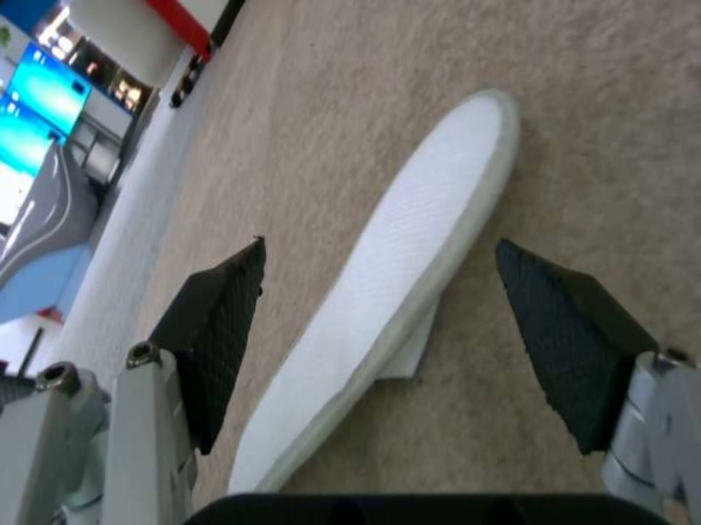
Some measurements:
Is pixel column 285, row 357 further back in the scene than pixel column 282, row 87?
No.
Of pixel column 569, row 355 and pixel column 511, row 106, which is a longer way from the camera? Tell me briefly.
The farther one is pixel column 511, row 106.
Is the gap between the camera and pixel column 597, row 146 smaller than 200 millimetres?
Yes.
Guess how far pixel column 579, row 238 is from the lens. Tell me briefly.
154 millimetres, roughly.
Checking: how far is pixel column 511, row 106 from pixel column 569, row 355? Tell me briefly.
~120 millimetres
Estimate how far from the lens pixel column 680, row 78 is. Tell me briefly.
I'd estimate 143 millimetres.
